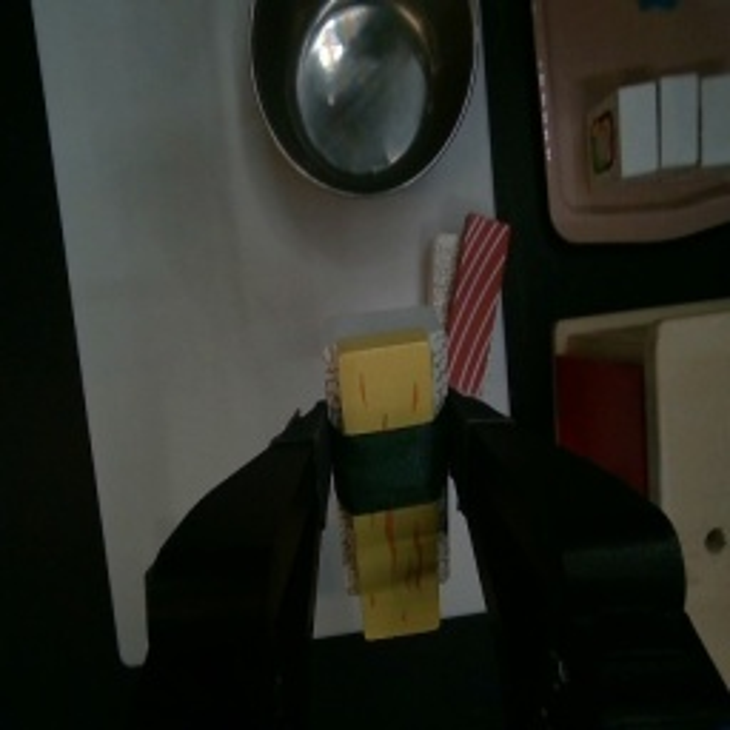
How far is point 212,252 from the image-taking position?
0.905ft

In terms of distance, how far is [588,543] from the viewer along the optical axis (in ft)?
0.237

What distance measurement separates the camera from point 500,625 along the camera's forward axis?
10.3 cm

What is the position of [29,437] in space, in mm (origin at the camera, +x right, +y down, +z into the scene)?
(-213, 35, 279)

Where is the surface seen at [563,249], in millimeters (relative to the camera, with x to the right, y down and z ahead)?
(125, -55, 284)

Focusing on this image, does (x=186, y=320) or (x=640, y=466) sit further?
(x=186, y=320)

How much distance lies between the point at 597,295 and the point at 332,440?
227 millimetres

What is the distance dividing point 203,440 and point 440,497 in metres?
0.194

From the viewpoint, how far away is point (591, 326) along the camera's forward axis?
28.0 cm

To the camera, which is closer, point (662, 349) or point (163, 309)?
point (662, 349)

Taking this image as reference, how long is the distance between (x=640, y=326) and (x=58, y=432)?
0.367m

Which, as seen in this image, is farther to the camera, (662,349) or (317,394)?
(317,394)

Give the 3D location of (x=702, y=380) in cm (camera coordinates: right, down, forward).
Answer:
(14.0, 0.5, 18.4)

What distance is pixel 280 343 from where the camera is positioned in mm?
280

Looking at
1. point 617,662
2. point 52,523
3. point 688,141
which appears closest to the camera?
point 617,662

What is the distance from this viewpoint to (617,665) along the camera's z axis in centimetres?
6.6

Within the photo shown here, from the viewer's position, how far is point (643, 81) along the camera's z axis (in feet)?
0.900

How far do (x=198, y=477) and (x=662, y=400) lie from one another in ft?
0.831

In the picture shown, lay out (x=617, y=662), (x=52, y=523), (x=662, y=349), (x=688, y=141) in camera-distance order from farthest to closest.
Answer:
(x=52, y=523)
(x=688, y=141)
(x=662, y=349)
(x=617, y=662)

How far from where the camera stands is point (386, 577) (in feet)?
0.451

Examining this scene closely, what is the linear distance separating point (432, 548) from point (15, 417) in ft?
0.920

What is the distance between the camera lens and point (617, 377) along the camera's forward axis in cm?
21.2

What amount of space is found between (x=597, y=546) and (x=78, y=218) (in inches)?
12.07
